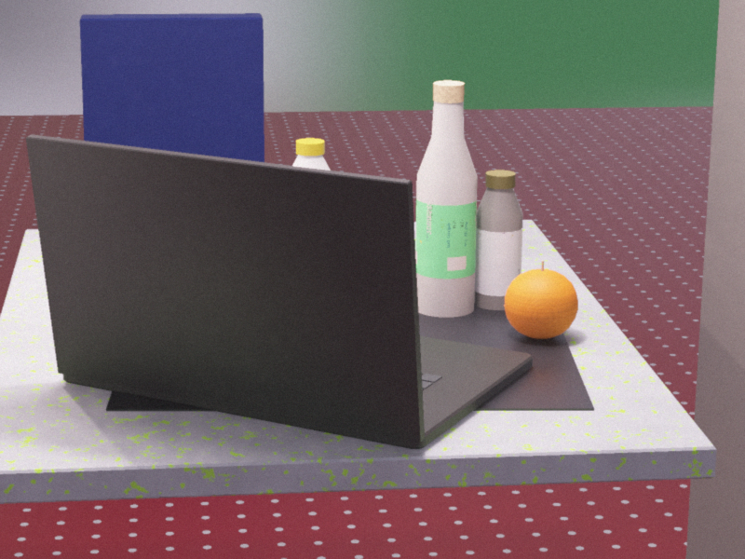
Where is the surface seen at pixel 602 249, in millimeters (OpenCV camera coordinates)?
(581, -77, 4567)

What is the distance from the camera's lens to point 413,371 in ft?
4.683

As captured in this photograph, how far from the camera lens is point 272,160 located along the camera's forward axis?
5.551m

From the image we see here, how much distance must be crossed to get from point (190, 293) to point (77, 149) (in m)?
0.151

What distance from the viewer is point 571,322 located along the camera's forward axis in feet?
5.669

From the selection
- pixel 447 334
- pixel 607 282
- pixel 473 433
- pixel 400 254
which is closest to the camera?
pixel 400 254

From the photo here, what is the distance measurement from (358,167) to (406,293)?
160.79 inches

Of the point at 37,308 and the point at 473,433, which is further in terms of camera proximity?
the point at 37,308

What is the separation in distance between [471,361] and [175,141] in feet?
7.948

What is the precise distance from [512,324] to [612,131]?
172.44 inches

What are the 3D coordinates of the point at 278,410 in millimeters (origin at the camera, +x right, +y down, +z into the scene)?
(-78, 109, 1506)

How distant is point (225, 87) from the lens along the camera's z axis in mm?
3949

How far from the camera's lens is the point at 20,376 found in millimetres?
1628

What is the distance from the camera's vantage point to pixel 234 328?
1495 mm

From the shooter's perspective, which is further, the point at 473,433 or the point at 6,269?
the point at 6,269

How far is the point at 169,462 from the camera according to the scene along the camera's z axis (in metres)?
1.432

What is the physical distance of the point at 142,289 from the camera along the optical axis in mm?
1525
